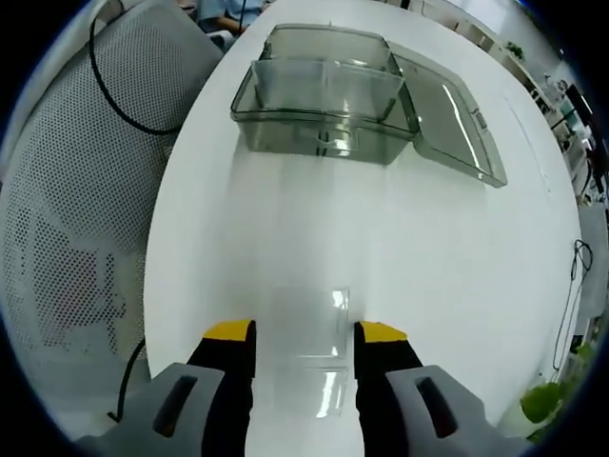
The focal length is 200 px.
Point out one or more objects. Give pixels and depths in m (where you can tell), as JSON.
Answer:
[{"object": "grey mesh chair", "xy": [68, 209]}, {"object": "box", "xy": [324, 104], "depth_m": 0.145}]

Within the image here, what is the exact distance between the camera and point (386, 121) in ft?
0.460

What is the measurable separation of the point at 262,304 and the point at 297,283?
0.027 metres

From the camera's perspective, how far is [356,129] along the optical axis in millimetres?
100

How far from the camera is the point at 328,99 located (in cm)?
13.9

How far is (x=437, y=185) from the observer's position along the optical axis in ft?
0.462

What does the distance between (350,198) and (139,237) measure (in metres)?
0.176

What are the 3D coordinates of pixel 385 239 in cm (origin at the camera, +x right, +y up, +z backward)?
(5.6, -0.4, -13.2)

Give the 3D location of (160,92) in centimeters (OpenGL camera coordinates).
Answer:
(-15.2, 14.7, -13.0)

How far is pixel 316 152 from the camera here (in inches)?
5.33

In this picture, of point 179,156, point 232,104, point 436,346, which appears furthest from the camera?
point 179,156

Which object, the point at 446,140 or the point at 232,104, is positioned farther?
the point at 446,140

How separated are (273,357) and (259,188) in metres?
0.117

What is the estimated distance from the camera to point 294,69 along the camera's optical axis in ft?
0.348

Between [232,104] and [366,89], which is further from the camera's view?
[366,89]

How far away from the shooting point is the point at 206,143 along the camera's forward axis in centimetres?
14.6

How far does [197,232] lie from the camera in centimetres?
13.1

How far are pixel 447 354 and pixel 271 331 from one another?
146 millimetres
